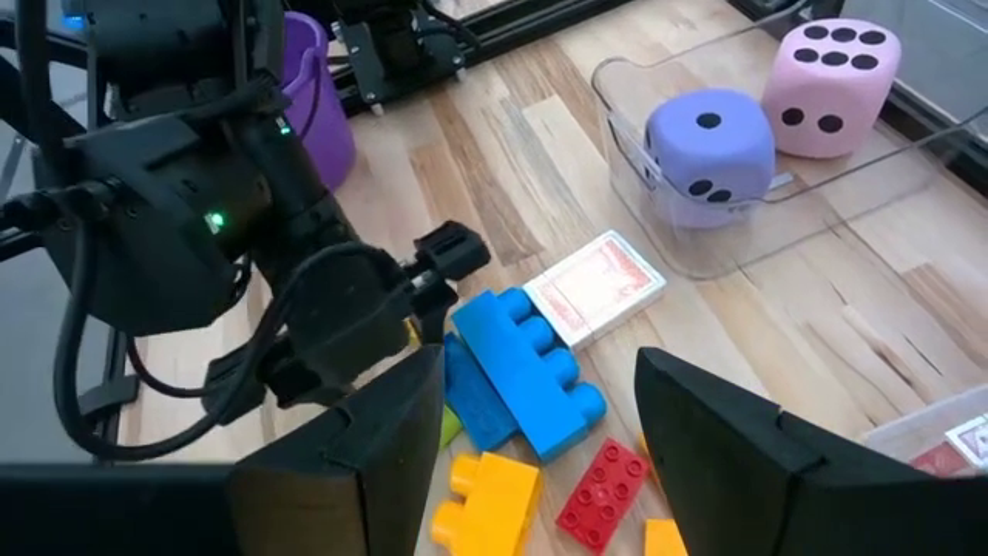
Swiping on a touchscreen showing this image from the purple die at (707, 130) straight over to the long blue block at (558, 406), would the swipe go left or right?
=> left
Looking from the camera, where would a wedge on the purple die at (707, 130) stop it from drifting sideways into the long blue block at (558, 406), right or left?
=> left
After a left-right flip of the image, is the pink die at (835, 68) to the left or right of the pink-white card at (602, 283)?
=> left
Want the pink die at (835, 68) closer to the image centre? Push it from which side, left or right?
=> right
